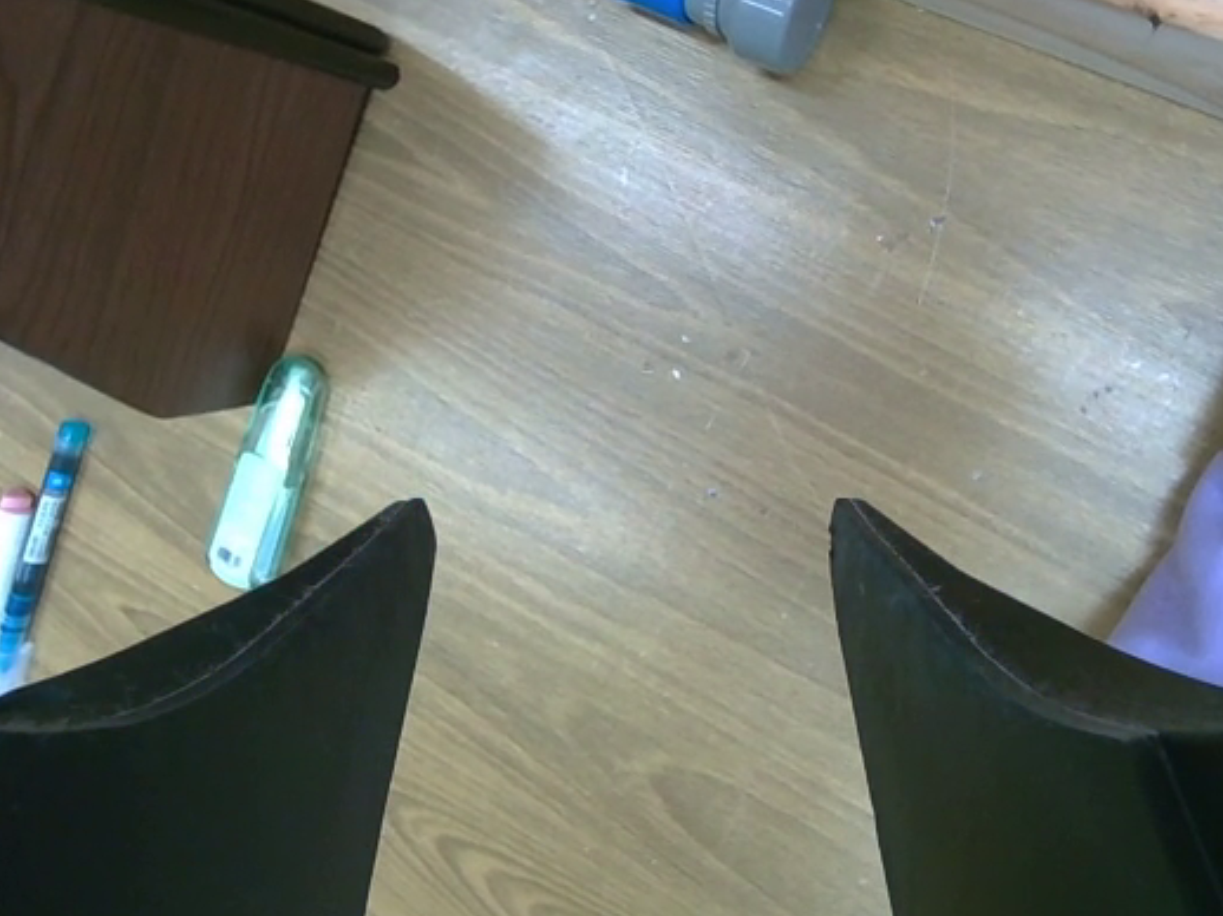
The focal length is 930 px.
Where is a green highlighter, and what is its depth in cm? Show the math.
Pixel: (251, 534)
Edges: (236, 462), (306, 483)
Size in pixels = sqrt((306 - 236)^2 + (483 - 462)^2) = 73 px
Actual size ≈ 2.5 cm
Distance = focal length * actual size / size in pixels = 930 * 2.5 / 73 = 31.8 cm
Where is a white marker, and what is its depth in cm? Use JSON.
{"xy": [10, 522], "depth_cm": 36.6}
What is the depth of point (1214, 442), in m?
0.245
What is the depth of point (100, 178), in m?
0.232
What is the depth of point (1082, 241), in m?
0.251
